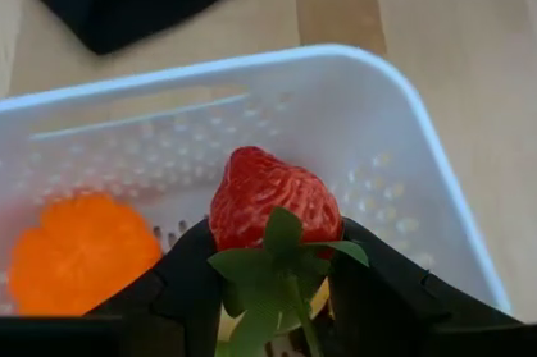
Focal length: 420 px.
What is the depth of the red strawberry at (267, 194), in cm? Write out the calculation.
Actual size ≈ 2.5 cm
Edges: (213, 200), (328, 189)
Apparent size = √((328 − 213)² + (200 − 189)²) = 116 px
Depth = focal length × actual size / apparent size = 420 × 2.5 / 116 = 9.1 cm
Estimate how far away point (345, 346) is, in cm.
8.7
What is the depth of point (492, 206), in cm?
19.8
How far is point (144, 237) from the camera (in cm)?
14.3
